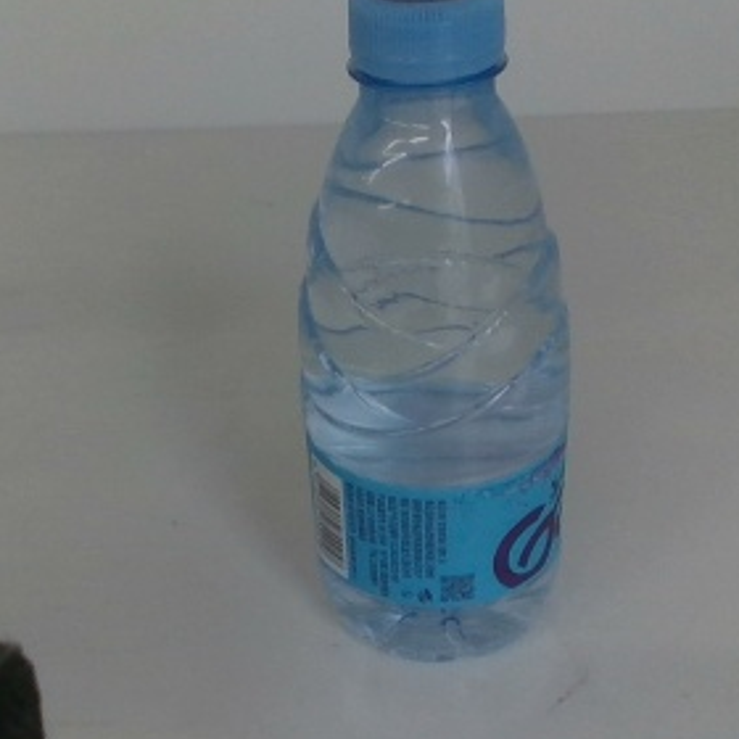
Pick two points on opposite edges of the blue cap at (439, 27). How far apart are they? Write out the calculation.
Actual span ≈ 2.9 cm
Edges: (349, 27), (502, 27)
Apparent span = 502 − 349 = 153 px
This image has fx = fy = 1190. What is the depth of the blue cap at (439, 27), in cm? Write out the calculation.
Depth = focal length × actual span ÷ apparent span = 1190 × 2.9 ÷ 153 = 22.6 cm
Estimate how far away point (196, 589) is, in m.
0.336
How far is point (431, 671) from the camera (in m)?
0.307
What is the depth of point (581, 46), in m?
0.595
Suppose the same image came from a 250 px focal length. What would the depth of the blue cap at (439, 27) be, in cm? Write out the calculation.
Depth = focal length × actual span ÷ apparent span = 250 × 2.9 ÷ 153 = 4.7 cm
